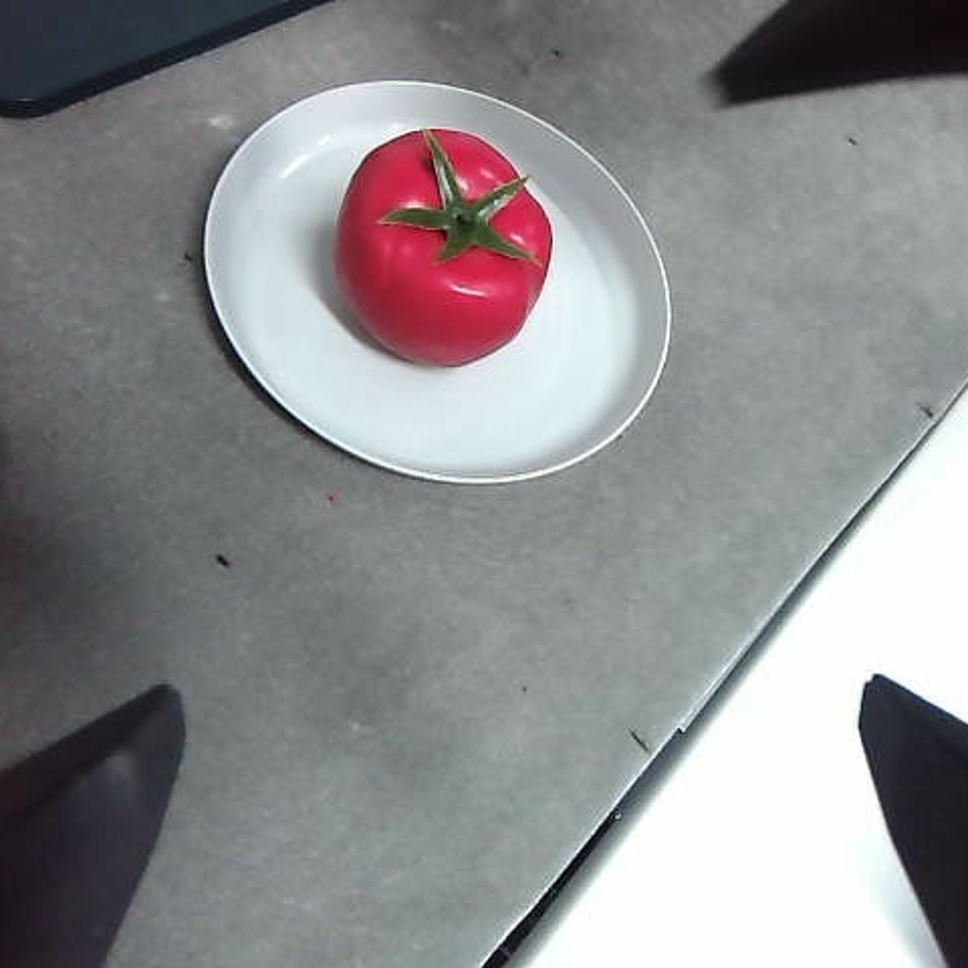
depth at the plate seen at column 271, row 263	0.357 metres.
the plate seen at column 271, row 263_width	0.188 metres.
